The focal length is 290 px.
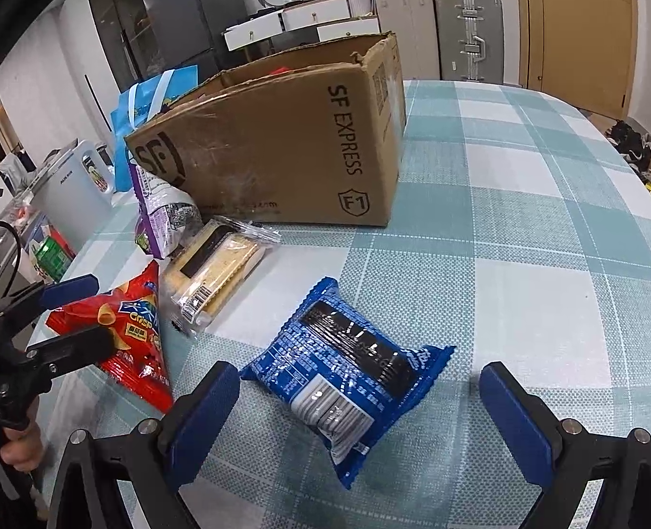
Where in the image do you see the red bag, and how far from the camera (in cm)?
(127, 334), 14.7 cm

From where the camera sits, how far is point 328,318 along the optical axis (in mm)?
126

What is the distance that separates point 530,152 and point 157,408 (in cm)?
37.6

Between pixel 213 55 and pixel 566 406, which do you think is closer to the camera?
pixel 566 406

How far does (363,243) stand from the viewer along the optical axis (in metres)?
0.191

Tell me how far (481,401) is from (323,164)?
15.2cm

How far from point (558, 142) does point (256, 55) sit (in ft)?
8.754

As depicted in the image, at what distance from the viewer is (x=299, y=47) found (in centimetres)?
24.4

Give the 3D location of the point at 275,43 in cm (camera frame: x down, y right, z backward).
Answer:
(-192.5, -49.7, -197.7)

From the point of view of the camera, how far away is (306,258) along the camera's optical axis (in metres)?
0.195

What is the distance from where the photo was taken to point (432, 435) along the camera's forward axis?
0.340 ft

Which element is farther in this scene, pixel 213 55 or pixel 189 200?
pixel 213 55

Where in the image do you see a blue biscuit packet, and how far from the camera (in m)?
[345, 372], 0.107 m

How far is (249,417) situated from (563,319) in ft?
0.579

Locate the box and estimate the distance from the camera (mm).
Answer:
(273,144), 164 mm

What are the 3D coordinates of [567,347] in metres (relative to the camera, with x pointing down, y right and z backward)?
(0.041, 0.123, -0.107)

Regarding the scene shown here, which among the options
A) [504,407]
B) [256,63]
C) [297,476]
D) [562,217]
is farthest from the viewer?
[256,63]

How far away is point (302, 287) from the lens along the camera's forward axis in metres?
0.180

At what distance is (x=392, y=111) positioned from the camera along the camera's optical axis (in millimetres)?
188

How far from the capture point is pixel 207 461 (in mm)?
118
